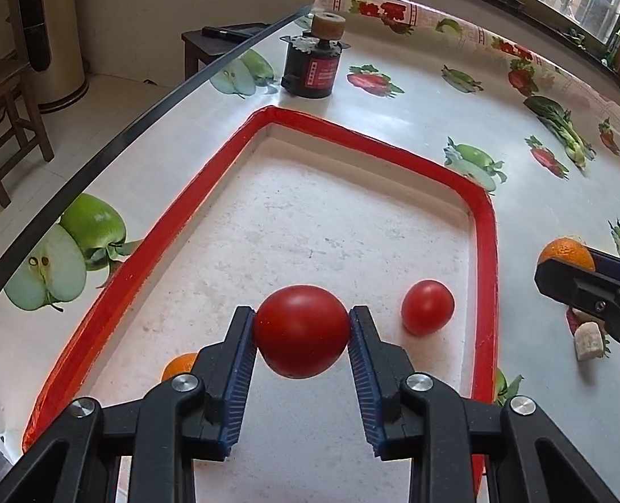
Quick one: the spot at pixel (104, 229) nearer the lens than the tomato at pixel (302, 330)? no
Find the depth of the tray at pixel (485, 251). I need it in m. 0.237 m
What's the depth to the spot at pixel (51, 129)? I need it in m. 1.295 m
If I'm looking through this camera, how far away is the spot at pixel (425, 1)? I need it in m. 1.017 m
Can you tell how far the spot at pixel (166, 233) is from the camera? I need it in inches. 7.6 in
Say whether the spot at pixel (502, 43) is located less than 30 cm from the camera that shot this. no
